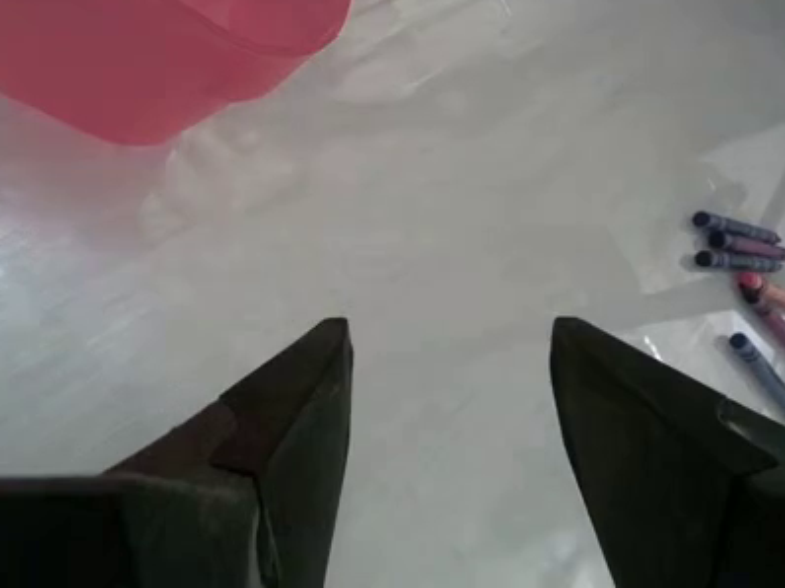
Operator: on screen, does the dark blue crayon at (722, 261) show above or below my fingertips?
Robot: The dark blue crayon at (722, 261) appears above the fingertips in the picture.
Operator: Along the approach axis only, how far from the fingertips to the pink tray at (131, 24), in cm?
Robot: Approximately 2.4 centimetres.
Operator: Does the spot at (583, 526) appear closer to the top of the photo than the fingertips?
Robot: Nope.
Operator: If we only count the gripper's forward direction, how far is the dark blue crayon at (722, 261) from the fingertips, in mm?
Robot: Around 241 millimetres forward.
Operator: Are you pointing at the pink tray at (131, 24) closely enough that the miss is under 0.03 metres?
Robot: Nope
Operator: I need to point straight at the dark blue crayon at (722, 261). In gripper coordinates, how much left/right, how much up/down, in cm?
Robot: Shift 17.8 centimetres right and 8.0 centimetres down.
